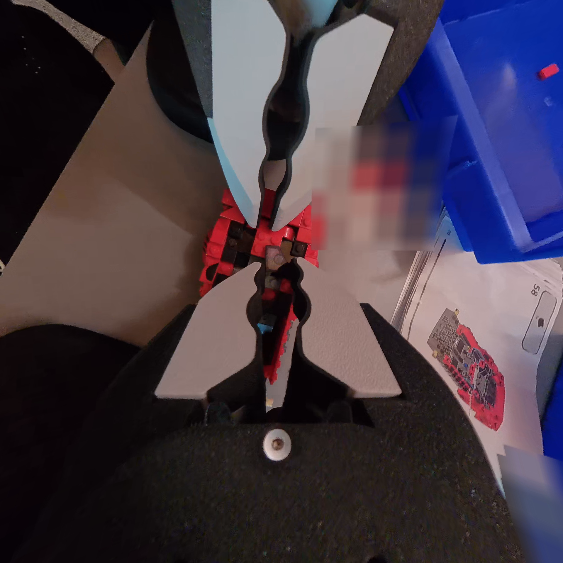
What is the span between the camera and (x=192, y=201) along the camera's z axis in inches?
6.55

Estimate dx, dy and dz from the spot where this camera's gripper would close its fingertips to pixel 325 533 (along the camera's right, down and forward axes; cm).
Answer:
(0.9, 5.1, -10.5)

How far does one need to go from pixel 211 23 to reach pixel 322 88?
44 millimetres

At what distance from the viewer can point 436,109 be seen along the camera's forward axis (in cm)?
15.0

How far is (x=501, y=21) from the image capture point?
207mm

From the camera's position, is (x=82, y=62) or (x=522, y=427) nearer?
(x=522, y=427)

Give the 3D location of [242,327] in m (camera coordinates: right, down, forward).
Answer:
(-0.014, 0.016, 0.084)

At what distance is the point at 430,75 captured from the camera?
5.73 inches

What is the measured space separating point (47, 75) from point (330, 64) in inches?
9.44

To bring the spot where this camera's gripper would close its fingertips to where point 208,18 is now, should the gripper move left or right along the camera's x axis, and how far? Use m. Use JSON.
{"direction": "left", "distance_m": 0.023}

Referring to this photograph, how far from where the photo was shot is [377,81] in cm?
9.3

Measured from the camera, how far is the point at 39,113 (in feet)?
0.57

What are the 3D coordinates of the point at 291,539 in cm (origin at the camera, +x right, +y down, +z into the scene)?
(0.2, 4.2, 3.8)

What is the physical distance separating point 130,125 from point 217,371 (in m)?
0.18

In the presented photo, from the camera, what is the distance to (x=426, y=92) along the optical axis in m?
0.15

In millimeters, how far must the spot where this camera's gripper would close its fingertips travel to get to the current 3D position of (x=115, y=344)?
113

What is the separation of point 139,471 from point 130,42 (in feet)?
1.08

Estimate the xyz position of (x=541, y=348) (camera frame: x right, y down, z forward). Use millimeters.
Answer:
(216, 56, 197)

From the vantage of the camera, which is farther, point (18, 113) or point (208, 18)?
point (18, 113)

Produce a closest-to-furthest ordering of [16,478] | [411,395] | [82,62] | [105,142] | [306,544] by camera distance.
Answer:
[306,544], [411,395], [16,478], [105,142], [82,62]

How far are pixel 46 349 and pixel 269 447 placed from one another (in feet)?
0.51

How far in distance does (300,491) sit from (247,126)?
121 millimetres

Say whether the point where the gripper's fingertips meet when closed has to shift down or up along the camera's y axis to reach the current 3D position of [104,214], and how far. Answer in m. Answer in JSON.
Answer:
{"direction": "up", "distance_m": 0.035}

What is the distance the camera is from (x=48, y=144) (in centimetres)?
17.2

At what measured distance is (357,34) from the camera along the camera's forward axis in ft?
0.28

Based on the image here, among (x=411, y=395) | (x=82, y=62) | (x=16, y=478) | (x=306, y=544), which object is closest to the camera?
(x=306, y=544)

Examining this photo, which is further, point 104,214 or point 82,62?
point 82,62
